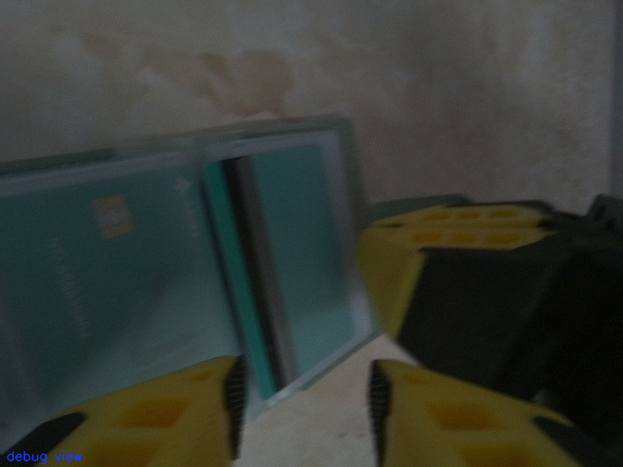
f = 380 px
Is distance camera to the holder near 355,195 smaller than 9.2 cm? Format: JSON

{"result": false}

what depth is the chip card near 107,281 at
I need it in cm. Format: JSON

{"result_cm": 10.3}

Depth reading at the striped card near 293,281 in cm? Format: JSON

{"result_cm": 14.6}

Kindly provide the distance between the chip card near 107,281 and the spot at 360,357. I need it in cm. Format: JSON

{"result_cm": 12.4}

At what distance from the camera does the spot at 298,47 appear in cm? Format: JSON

{"result_cm": 15.6}

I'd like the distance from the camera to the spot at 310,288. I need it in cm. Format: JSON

{"result_cm": 15.3}

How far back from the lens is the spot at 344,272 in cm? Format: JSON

{"result_cm": 16.5}

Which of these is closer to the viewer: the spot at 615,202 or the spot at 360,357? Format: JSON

{"result": "spot at 615,202"}

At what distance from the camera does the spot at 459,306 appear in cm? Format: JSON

{"result_cm": 11.6}

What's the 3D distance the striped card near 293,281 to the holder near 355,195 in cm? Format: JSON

{"result_cm": 5.1}

